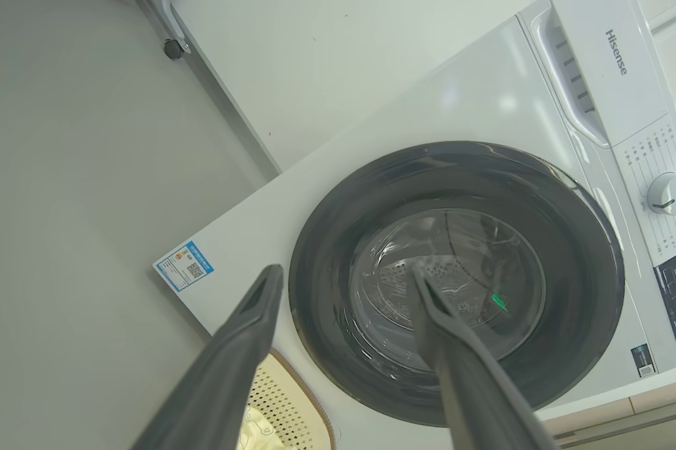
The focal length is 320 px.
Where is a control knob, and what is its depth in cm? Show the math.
Position in the image: (670, 193)
Edge pixels: (668, 214), (675, 173)
Span in pixels = sqrt((675 - 668)**2 + (214 - 173)**2) = 42 px
Physical span ~ 5.1 cm
Distance from the camera = focal length * physical span / span in pixels = 320 * 5.1 / 42 = 38.9 cm
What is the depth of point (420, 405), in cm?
55.0
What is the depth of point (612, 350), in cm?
48.1
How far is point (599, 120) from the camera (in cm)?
38.9
